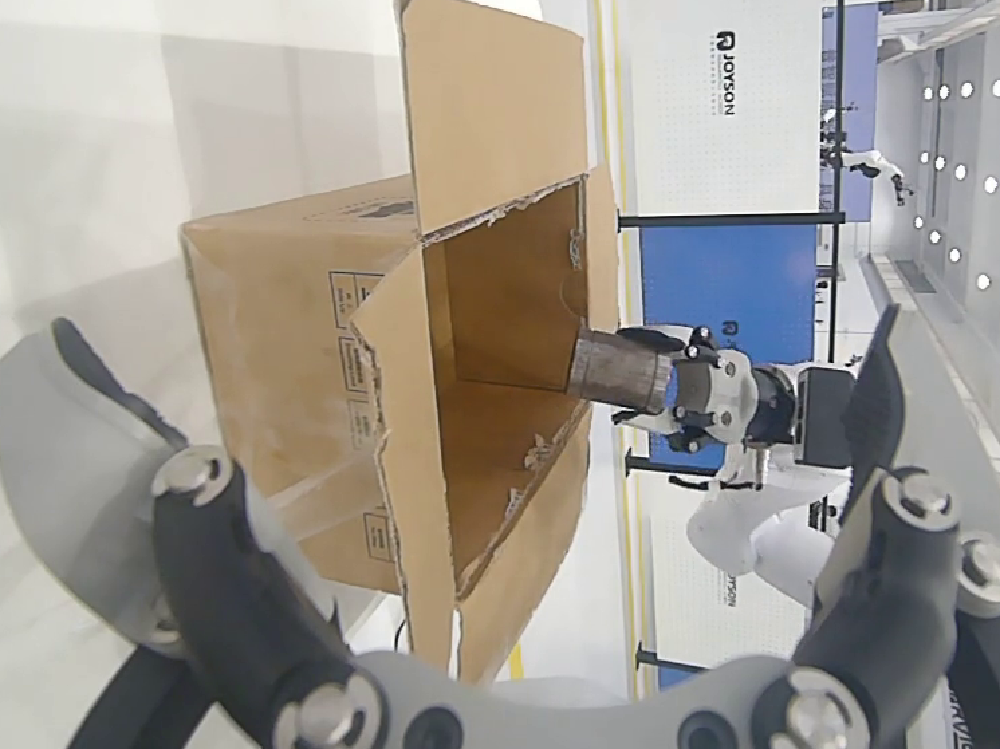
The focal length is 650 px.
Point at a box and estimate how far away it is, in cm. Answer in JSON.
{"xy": [389, 334], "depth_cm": 31.1}
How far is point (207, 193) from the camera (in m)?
0.386
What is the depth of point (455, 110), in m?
0.339
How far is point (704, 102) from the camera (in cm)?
320.0
